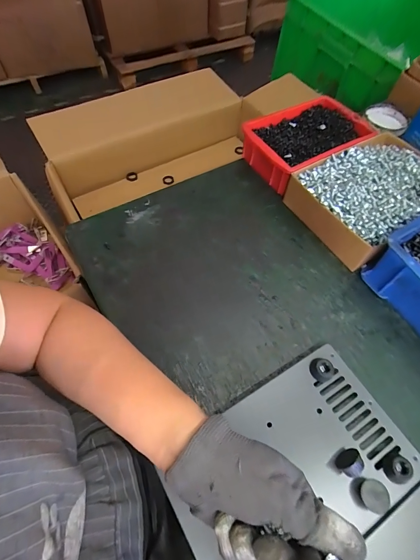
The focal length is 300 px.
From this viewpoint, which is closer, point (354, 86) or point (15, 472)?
point (15, 472)

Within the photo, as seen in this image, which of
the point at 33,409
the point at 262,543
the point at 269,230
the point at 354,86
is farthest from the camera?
the point at 354,86

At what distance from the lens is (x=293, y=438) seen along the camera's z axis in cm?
30.5

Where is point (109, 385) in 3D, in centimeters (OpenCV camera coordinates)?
(-8.5, 8.9, 25.4)

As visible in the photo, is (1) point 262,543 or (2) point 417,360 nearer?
(1) point 262,543

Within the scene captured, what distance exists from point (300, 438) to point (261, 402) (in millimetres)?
51

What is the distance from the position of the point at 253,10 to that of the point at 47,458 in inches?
111.04

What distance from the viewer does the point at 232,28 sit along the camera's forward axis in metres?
2.102

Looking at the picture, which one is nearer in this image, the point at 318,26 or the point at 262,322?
the point at 262,322

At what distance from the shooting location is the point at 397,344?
374 mm

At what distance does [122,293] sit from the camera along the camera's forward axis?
0.395 meters

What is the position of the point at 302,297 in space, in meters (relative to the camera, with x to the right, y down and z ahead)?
(0.125, 0.024, 0.404)

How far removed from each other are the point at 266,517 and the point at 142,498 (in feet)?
0.664

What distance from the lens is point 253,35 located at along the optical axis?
2199 millimetres

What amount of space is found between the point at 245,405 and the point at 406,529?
0.572 ft

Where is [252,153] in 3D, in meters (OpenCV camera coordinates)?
(0.072, -0.213, 0.507)

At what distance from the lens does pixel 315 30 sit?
0.903 meters

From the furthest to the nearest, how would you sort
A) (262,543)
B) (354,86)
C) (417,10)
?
(417,10)
(354,86)
(262,543)

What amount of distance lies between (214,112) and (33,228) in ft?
1.882

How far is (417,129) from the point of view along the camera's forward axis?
483 millimetres

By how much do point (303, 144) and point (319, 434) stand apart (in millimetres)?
434

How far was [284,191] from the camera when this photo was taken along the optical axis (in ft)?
1.574

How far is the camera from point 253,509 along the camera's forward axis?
0.190 meters
